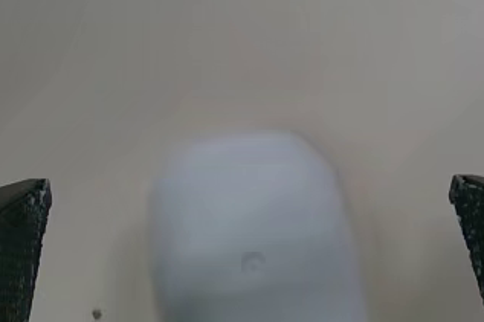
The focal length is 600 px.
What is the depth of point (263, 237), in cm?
12.0
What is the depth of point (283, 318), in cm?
11.2
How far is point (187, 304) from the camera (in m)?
0.116
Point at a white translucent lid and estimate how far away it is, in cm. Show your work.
Location: (261, 286)
Edge pixels: (156, 307), (358, 271)
Apparent size = sqrt((358 - 156)^2 + (307 - 271)^2) = 205 px
True size: about 3.9 cm
Depth = focal length * true size / apparent size = 600 * 3.9 / 205 = 11.4 cm
